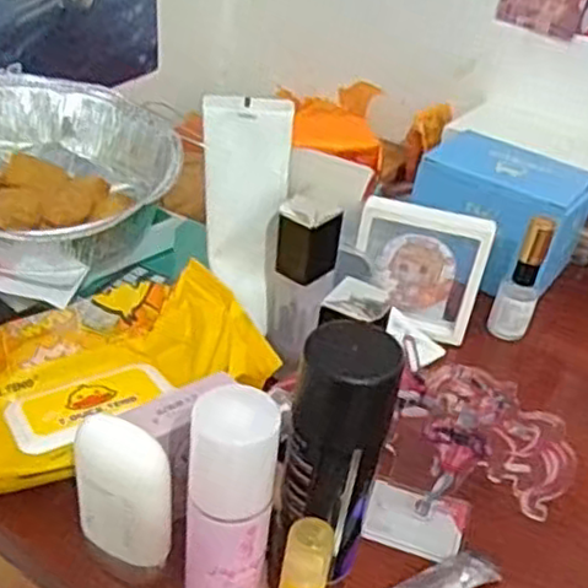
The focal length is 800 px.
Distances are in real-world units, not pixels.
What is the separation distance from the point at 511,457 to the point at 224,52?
62.0 cm

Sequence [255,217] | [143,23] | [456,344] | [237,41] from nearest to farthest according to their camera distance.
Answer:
[255,217], [456,344], [143,23], [237,41]

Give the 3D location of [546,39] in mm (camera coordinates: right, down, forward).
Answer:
(213, -212, 731)

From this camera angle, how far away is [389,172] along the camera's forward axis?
0.78 meters

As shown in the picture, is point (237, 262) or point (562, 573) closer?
point (562, 573)

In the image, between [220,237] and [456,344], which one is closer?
[220,237]

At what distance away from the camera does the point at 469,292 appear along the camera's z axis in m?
0.57

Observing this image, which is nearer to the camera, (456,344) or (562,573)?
(562,573)

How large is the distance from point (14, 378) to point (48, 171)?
0.18 metres

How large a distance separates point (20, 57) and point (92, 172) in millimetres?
145

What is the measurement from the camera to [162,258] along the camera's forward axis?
60.3 cm

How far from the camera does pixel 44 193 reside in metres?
0.56

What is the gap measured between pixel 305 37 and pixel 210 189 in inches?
16.64

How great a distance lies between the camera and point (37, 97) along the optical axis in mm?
626

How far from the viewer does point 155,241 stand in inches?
23.11

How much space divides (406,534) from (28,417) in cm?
22.2

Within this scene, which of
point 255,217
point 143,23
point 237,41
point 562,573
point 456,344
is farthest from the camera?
point 237,41

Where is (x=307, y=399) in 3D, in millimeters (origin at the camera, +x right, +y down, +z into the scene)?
(6, 46, 348)

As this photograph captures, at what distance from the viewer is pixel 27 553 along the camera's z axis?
0.43 meters

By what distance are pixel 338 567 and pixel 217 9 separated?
0.65 meters

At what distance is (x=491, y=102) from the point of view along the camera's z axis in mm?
772

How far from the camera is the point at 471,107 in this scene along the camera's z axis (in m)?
0.78

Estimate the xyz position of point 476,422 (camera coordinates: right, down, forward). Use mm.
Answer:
(89, 64, 395)
